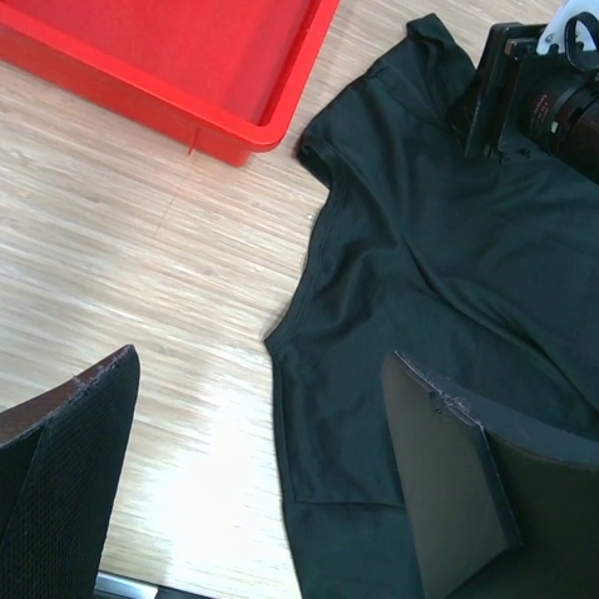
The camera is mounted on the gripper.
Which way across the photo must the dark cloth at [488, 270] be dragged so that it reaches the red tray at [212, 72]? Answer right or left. left
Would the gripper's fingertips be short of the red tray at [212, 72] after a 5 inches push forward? Yes.
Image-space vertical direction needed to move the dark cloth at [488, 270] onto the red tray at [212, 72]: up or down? up
